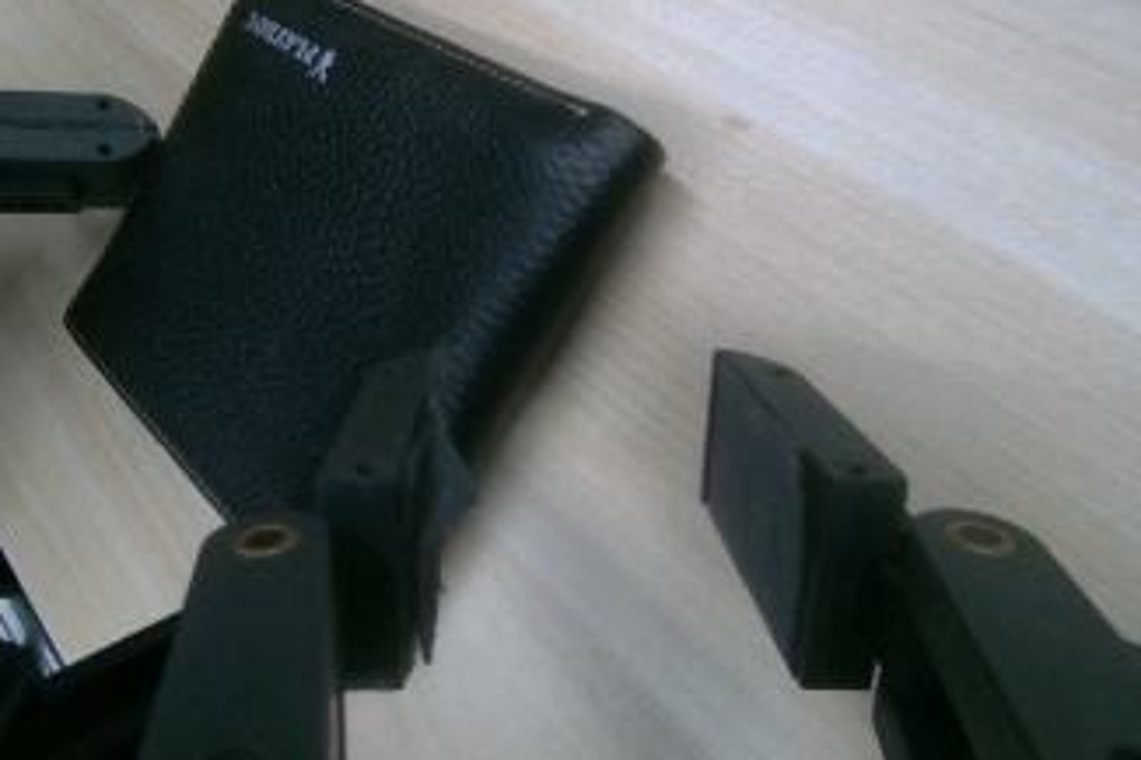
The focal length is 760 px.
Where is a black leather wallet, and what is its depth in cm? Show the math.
Pixel: (383, 194)
Edges: (218, 506), (464, 50)
Span in pixels = sqrt((464 - 218)^2 + (506 - 50)^2) = 518 px
Real span ≈ 10.1 cm
Distance from the camera = focal length * real span / span in pixels = 760 * 10.1 / 518 = 14.8 cm
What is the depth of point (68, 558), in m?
0.20
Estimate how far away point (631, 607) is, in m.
0.12
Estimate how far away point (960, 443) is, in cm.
10.2
